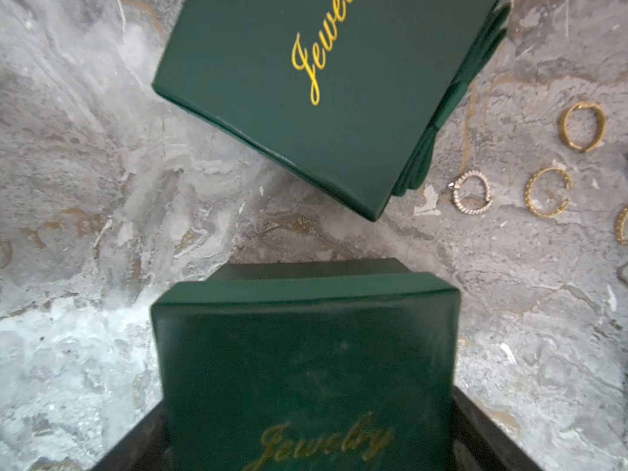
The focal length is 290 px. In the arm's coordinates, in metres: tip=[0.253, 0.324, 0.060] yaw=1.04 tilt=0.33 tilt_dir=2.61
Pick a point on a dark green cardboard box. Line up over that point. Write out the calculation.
Dark green cardboard box: at (343, 111)
Spot straight below the gripper: (319, 334)
Error right in the picture ≈ 0.008 m
Error up in the picture ≈ 0.088 m
Picture right, in the arm's axes = (cos(yaw), sin(yaw)) = (cos(1.04), sin(1.04)) = (0.506, 0.862)
Picture up, in the arm's axes = (-sin(yaw), cos(yaw)) = (-0.862, 0.506)
Move = error right × picture right + error up × picture up = 0.008 × (0.506, 0.862) + 0.088 × (-0.862, 0.506) = (-0.072, 0.051) m
Goal = tip + move = (0.253, 0.324) + (-0.072, 0.051) = (0.181, 0.375) m
Length of the move = √((-0.072)² + 0.051²) = 0.088 m
Lined up already (within 0.02 m)? 0.088 ≥ 0.02, so no
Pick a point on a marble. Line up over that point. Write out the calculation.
Marble: at (88, 197)
Spot straight below the gripper: (319, 334)
Error right in the picture ≈ -0.105 m
Error up in the picture ≈ 0.062 m
Picture right, in the arm's axes = (cos(yaw), sin(yaw)) = (cos(1.04), sin(1.04)) = (0.506, 0.862)
Picture up, in the arm's axes = (-sin(yaw), cos(yaw)) = (-0.862, 0.506)
Move = error right × picture right + error up × picture up = -0.105 × (0.506, 0.862) + 0.062 × (-0.862, 0.506) = (-0.107, -0.059) m
Goal = tip + move = (0.253, 0.324) + (-0.107, -0.059) = (0.146, 0.265) m
Length of the move = √((-0.107)² + (-0.059)²) = 0.122 m
Lined up already (within 0.02 m)? 0.122 ≥ 0.02, so no
